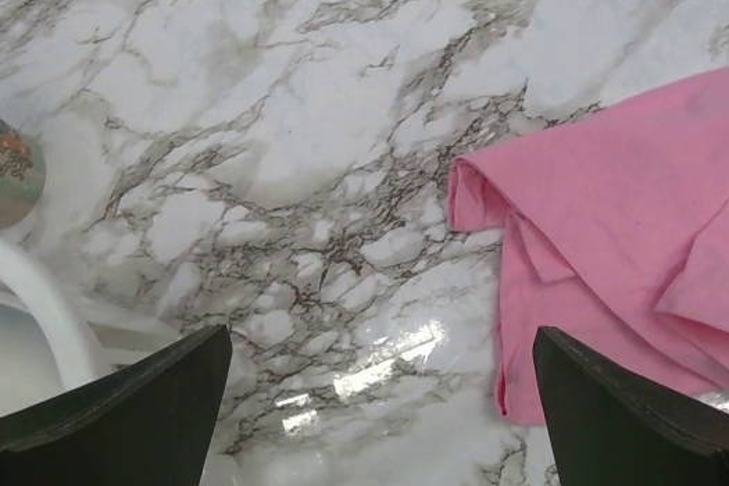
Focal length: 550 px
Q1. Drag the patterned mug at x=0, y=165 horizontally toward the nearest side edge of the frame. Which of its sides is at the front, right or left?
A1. left

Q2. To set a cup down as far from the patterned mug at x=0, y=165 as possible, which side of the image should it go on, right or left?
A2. right

